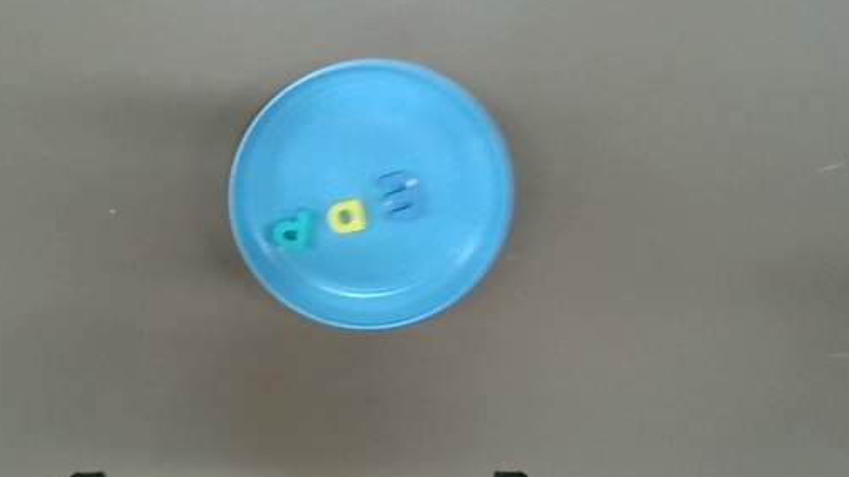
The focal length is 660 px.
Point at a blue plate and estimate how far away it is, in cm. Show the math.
Pixel: (369, 174)
Endpoints: (229, 193), (512, 193)
Size in the image = 512 − 229 = 283 px
Physical size ≈ 19.9 cm
Distance from the camera = focal length × physical size ÷ size in the image = 660 × 19.9 ÷ 283 = 46.4 cm
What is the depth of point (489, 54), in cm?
45.2
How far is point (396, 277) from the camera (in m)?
0.496
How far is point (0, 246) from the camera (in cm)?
48.9
